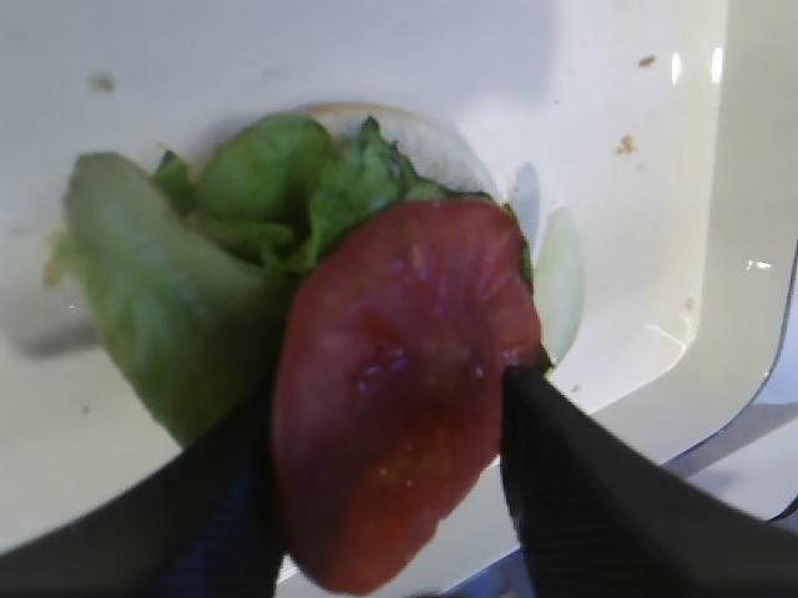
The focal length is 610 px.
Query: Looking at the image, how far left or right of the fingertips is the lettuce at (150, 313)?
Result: left: 42 mm
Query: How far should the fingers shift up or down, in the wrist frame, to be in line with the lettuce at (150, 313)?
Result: up: 27 mm
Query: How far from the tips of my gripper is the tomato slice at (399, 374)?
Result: 22 mm
